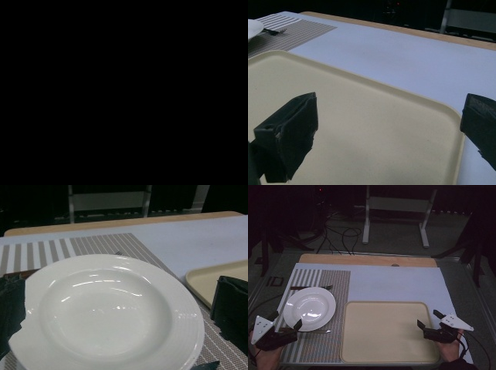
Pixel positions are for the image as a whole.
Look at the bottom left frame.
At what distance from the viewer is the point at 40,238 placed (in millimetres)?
399

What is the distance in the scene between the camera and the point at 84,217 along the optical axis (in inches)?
69.41

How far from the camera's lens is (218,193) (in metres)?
1.346

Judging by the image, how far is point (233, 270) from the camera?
1.196 feet

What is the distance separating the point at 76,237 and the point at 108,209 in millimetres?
1518

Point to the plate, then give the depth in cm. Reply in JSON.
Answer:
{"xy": [107, 314], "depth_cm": 24.1}

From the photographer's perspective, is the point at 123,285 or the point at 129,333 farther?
the point at 123,285

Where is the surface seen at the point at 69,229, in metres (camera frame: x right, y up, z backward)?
(-0.147, 0.129, -0.498)

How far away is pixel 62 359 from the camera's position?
0.166 metres

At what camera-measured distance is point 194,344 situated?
0.188m

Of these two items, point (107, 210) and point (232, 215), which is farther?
point (107, 210)

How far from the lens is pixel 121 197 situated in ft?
5.902

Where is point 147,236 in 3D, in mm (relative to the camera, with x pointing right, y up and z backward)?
(54, 96, -458)

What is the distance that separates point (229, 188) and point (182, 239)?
1.052 meters

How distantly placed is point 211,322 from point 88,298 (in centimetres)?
16.2

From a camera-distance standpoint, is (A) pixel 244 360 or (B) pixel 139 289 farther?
(B) pixel 139 289

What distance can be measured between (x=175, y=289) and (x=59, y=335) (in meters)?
0.155

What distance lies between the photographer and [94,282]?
0.276m
